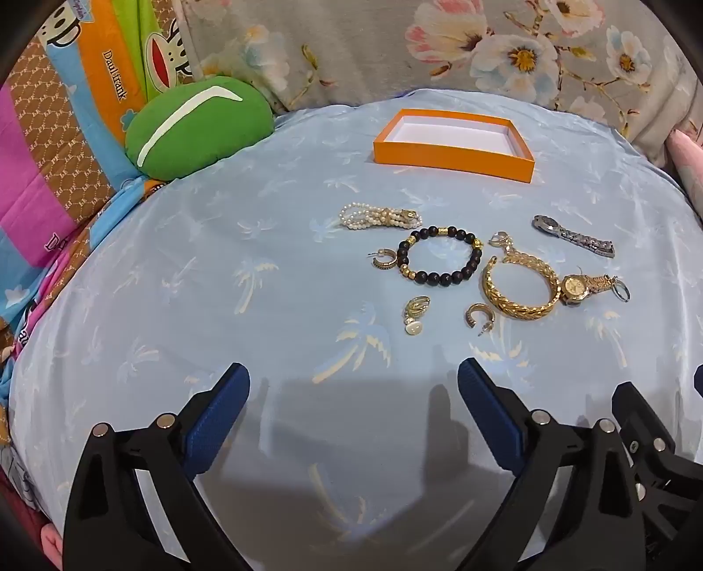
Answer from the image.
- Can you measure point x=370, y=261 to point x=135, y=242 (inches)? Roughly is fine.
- It comes to 13 in.
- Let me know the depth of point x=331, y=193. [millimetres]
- 282 mm, roughly.
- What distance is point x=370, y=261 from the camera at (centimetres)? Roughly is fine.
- That's 20 cm.
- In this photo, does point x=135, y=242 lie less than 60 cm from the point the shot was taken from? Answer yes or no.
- yes
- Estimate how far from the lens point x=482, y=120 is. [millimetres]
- Looks like 384 mm.
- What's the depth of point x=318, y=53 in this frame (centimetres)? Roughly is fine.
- 43 cm from the camera.
